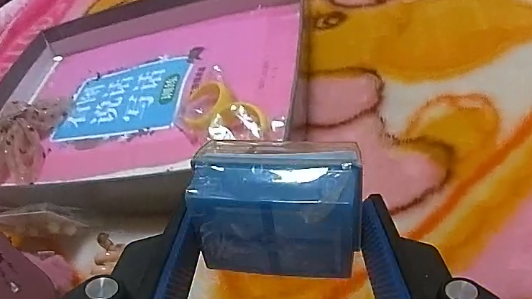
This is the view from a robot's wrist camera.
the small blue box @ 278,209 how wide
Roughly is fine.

That'd be about 42 millimetres.

